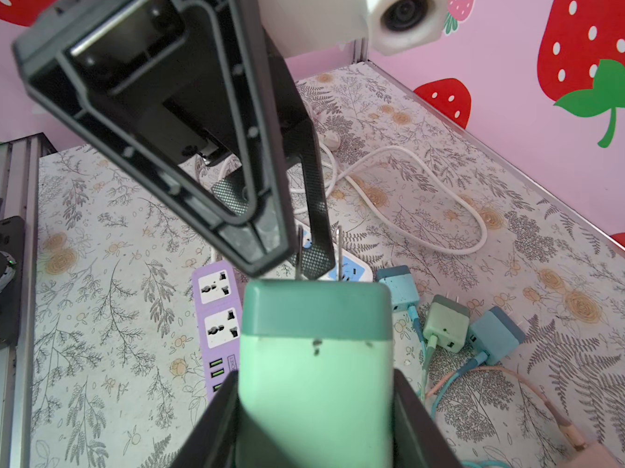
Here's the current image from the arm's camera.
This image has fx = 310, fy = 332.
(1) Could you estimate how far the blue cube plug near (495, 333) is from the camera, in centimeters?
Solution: Approx. 34 cm.
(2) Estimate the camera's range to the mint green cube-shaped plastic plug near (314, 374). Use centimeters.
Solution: Approx. 8 cm.
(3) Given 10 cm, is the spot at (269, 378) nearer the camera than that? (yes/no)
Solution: Yes.
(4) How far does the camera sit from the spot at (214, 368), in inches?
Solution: Approx. 13 in.
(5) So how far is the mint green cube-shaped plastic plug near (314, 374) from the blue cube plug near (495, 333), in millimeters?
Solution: Approx. 337 mm.
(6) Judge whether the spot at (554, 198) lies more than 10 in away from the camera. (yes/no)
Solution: Yes.
